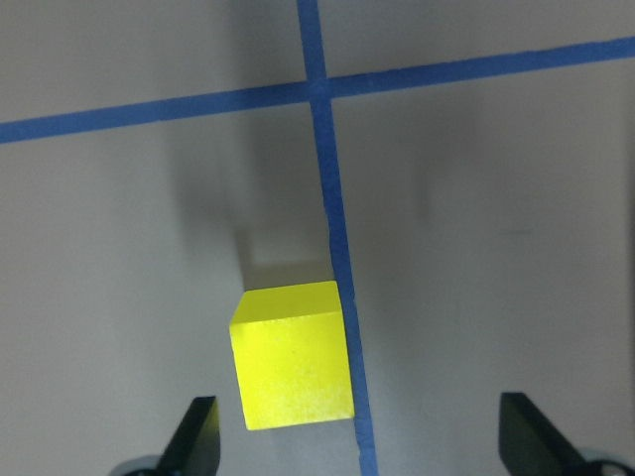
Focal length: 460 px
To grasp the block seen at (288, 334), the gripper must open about 48 millimeters.
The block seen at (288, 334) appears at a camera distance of 199 millimeters.
